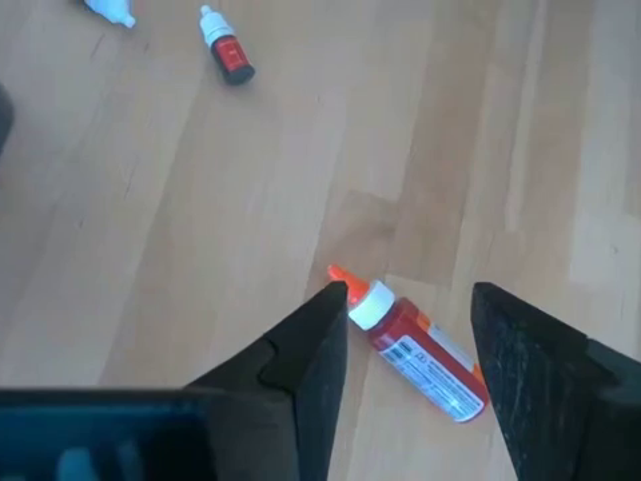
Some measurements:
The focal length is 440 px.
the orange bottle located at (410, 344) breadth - 3.4 cm.
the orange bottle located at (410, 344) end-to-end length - 12.2 cm.
